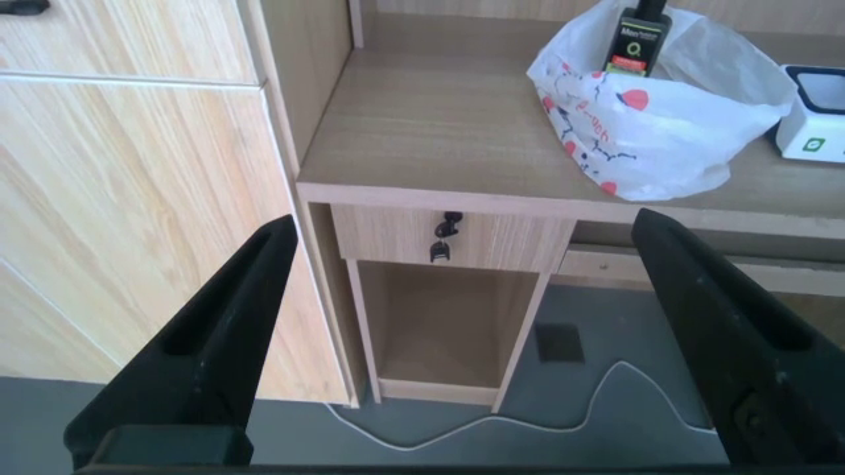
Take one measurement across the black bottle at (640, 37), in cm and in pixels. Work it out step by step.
Real span ≈ 5.8 cm
Edges: (617, 29), (661, 44)
Span in the image = √((661 − 617)² + (44 − 29)²) = 46 px
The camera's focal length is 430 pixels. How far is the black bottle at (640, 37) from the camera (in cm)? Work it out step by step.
Depth = focal length × real span / span in the image = 430 × 5.8 / 46 = 54.2 cm
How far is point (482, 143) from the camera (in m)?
0.530
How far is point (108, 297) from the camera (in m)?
0.693
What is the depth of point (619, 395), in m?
1.050
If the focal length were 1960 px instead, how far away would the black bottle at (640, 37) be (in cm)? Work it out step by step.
Depth = focal length × real span / span in the image = 1960 × 5.8 / 46 = 247.1 cm
